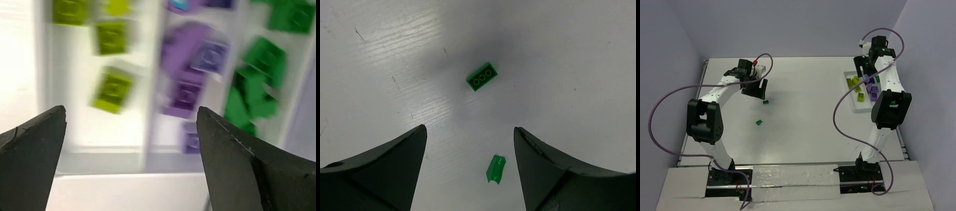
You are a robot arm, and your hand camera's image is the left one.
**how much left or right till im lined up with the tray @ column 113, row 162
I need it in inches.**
Left 1.0 in

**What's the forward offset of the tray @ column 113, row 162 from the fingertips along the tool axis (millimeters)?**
Approximately 46 mm

